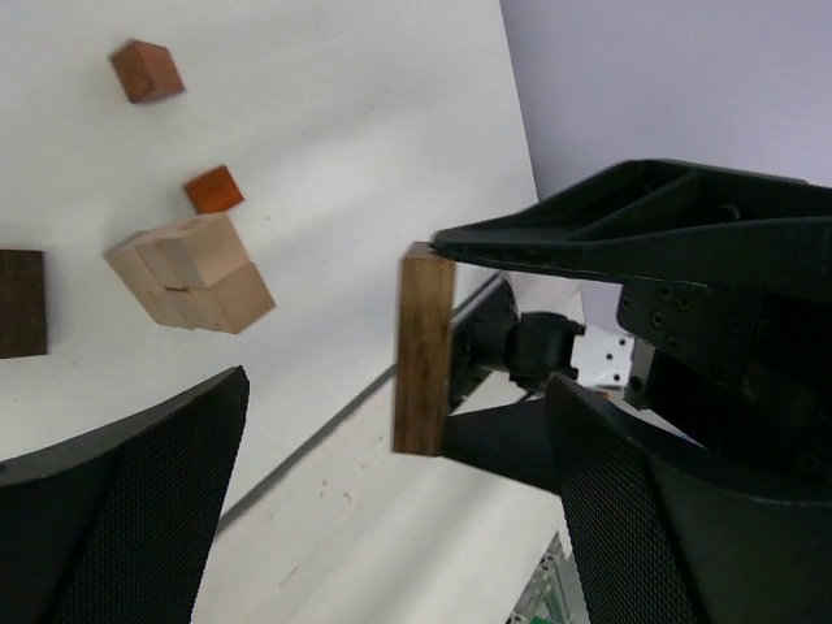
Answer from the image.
Quick one, camera's view: which side of the reddish-brown block at <212, 191> is closer to the gripper, right or left?
a: right b: left
-> a
Told to pick the object farther right in the photo, which should the robot choose: the reddish-brown block at <212, 191> or the dark brown block at <21, 267>?
a: the dark brown block b: the reddish-brown block
-> b
After a left-right flip of the image, is the dark brown block at <21, 267> to the left or right of the long brown block at <425, 273>?
a: right b: left
-> a
To stretch a string straight from the camera to one object, which needs the longer string, the reddish-brown block at <212, 191> or the long brown block at <425, 273>?
a: the long brown block b: the reddish-brown block
-> b
If someone wrongly assumed the long brown block at <425, 273> and the dark brown block at <21, 267> were equally far from the camera, would they overestimate or underestimate how big the dark brown block at <21, 267> is compared with the long brown block at <425, 273>?
a: underestimate b: overestimate
-> a
